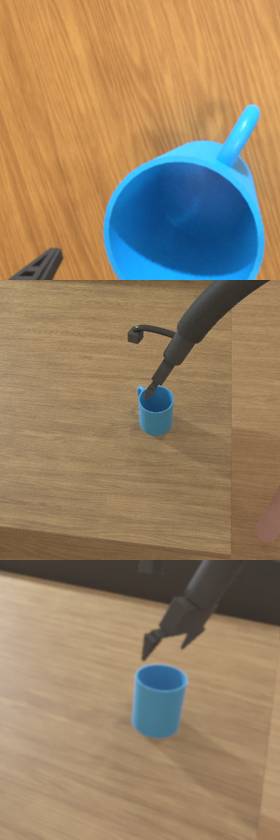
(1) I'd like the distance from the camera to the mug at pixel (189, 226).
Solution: Somewhere near 23.3 centimetres.
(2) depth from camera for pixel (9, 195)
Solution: I'd say 29.5 centimetres.
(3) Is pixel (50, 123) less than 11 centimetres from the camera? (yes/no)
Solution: no
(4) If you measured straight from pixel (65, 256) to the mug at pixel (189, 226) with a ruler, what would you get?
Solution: Around 12.1 centimetres, point to point.
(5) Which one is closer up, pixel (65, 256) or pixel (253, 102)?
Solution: It looks like pixel (253, 102) is nearer.
